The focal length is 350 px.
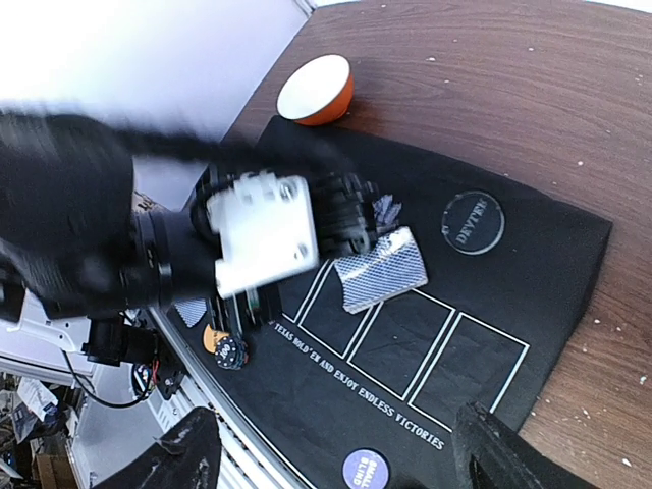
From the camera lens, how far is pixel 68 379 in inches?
22.87

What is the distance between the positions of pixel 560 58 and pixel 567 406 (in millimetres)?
377

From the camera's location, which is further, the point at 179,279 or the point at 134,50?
the point at 134,50

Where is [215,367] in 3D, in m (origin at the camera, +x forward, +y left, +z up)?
(0.425, 0.154, -0.168)

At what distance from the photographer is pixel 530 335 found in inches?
9.50

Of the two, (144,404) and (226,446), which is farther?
(144,404)

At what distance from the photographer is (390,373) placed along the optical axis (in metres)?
0.303

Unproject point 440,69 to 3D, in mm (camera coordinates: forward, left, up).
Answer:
(403, -145, 227)

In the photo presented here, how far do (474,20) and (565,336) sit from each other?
0.435 metres

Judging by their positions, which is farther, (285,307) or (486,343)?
(285,307)

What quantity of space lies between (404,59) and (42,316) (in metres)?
0.603

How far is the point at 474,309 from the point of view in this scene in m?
0.282

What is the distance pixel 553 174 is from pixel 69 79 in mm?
720

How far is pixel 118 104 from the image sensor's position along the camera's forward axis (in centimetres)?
51.8

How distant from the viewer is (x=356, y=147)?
0.421m

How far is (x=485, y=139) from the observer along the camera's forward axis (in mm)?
337

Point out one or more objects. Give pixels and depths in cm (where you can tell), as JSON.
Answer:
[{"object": "clear round disc", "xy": [473, 221]}, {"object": "red-and-white bowl", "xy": [318, 89], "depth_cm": 47.3}]

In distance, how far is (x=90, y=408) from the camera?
0.598m
